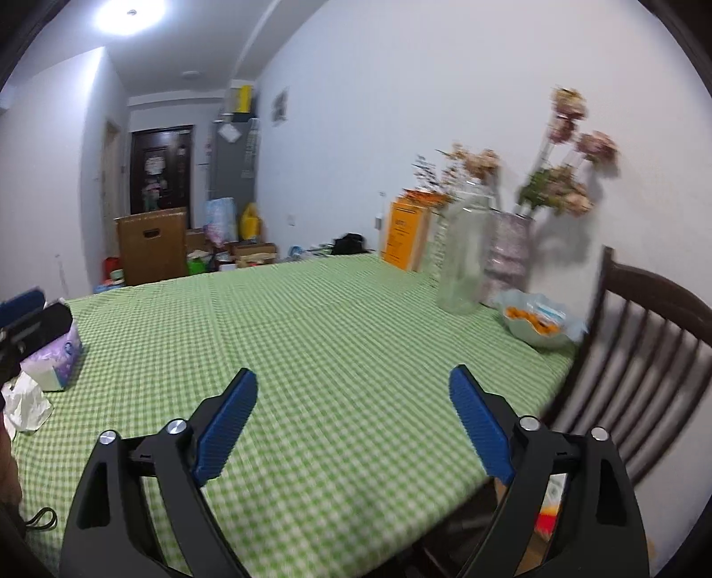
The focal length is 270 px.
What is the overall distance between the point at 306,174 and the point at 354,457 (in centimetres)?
175.3

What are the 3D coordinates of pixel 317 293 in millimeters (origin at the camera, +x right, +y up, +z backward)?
(-88, 5, -638)

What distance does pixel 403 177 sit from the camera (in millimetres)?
977

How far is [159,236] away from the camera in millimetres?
1047

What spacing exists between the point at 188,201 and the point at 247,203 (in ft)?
5.938

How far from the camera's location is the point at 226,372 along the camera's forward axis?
0.348 meters

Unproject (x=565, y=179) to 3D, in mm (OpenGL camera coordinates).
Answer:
(461, 254, -430)

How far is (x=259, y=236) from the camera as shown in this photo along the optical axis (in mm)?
2697

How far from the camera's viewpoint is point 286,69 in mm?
1753

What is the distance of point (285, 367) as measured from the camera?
376 mm

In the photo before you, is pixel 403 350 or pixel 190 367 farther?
pixel 403 350

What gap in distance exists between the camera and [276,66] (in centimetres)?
195.2

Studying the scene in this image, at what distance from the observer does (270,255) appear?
223.1 centimetres

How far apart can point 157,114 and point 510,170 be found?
4923 millimetres

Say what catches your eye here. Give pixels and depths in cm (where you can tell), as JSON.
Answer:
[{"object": "purple tissue pack", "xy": [56, 360]}, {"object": "dark wooden chair", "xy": [645, 356]}, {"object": "crumpled tissue", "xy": [25, 407]}, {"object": "orange box", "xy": [407, 236], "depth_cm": 84.3}]

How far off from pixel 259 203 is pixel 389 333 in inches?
106.09

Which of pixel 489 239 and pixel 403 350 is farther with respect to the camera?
pixel 489 239

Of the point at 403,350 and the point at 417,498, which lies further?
the point at 403,350
